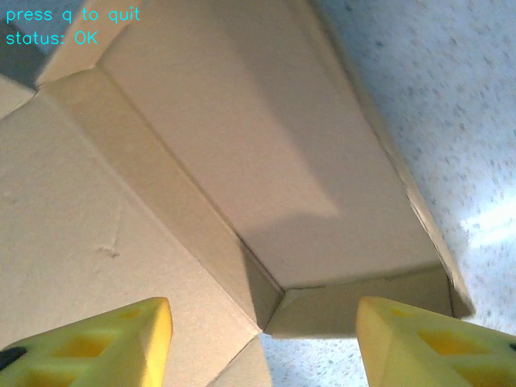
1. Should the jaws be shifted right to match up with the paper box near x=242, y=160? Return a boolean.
false
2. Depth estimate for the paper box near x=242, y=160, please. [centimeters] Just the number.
24.9
